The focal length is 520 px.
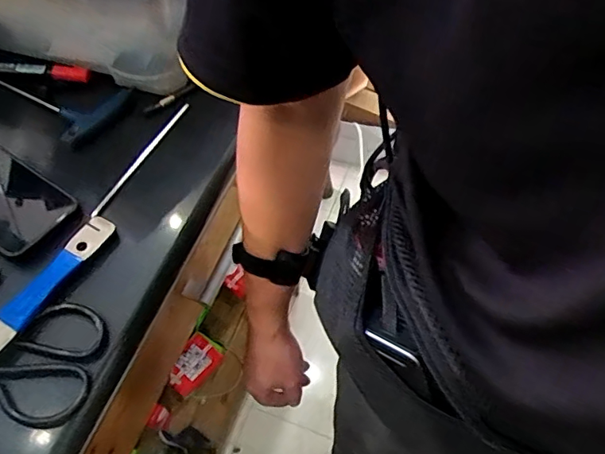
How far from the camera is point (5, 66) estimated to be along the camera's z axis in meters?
0.538

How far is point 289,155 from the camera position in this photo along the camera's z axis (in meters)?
0.423

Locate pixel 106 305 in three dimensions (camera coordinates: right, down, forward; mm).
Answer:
(-160, 65, 416)

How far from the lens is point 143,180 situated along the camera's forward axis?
495 mm

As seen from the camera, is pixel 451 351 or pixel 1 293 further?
pixel 1 293

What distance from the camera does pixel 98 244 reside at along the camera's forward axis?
43.7 cm

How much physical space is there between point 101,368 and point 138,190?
17.3 cm

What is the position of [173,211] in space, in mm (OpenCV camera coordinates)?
(-120, -14, 473)

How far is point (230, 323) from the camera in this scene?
116.1 cm

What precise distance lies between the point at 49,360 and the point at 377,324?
0.845 ft

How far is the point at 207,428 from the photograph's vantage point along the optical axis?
3.553 ft

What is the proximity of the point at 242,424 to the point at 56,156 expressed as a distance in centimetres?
88.1

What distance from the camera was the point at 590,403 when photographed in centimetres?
24.1

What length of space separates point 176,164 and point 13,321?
0.205 m

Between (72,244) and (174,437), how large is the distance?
73.6cm

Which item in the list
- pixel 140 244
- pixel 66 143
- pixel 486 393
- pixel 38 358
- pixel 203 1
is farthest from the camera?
pixel 66 143

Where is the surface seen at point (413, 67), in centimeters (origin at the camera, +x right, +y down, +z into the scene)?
(4.8, -7.0, 22.8)

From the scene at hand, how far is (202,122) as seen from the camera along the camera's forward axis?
1.739 feet

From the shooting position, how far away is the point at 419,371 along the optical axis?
304 mm

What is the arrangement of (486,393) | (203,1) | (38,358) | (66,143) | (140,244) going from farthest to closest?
1. (66,143)
2. (140,244)
3. (38,358)
4. (203,1)
5. (486,393)

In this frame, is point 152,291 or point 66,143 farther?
point 66,143

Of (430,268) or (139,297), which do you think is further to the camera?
(139,297)

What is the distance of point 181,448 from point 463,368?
908mm
